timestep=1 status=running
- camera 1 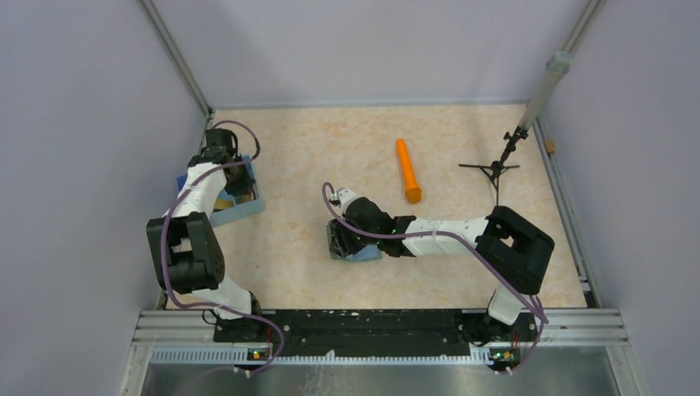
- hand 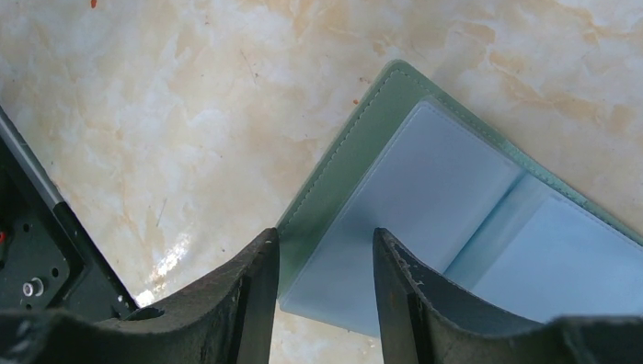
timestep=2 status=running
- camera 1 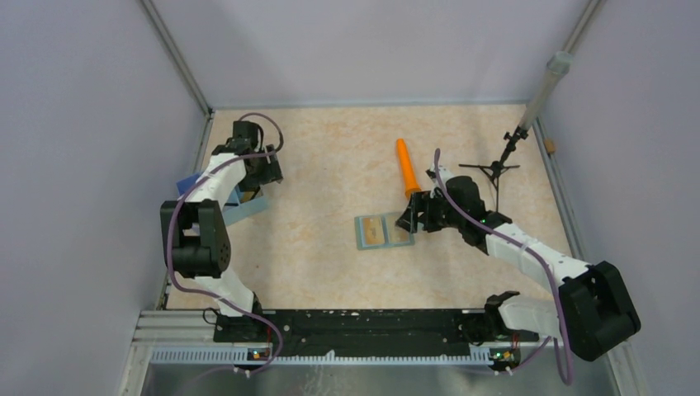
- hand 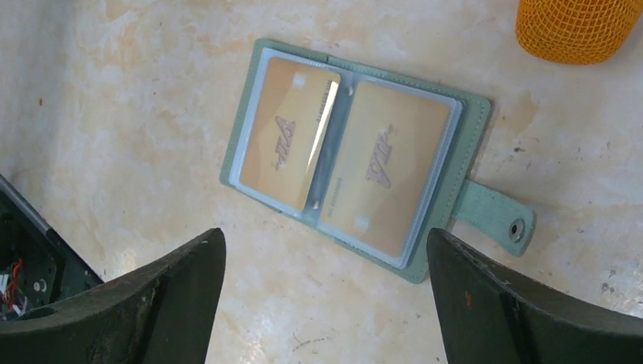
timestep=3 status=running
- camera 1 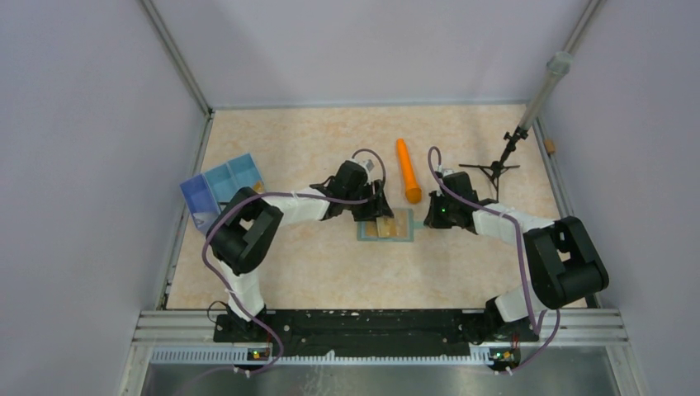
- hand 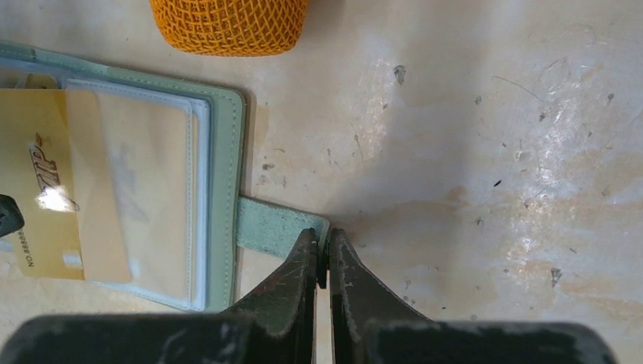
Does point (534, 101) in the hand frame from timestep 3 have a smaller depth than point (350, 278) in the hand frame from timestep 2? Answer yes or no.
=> yes
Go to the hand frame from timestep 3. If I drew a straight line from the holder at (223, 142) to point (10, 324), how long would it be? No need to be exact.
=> 8 in
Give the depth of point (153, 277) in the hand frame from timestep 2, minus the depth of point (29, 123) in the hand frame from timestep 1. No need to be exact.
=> -8 in
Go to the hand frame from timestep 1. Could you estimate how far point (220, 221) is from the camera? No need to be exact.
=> 9 in
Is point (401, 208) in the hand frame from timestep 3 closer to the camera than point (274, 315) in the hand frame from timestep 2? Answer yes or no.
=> yes
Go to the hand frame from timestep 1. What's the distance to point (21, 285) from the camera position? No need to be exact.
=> 11 in
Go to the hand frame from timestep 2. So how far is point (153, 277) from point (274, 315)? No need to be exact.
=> 8 in
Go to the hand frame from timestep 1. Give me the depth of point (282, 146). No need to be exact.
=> 8 in
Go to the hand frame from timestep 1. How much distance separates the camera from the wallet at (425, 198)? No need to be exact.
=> 6 in
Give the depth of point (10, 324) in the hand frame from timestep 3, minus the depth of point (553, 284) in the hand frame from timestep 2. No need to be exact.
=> 2 in
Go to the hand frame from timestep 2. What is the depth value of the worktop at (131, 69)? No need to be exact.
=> 14 in
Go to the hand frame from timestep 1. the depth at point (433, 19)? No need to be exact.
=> 7 in
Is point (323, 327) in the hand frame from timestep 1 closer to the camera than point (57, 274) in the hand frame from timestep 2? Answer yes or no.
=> yes
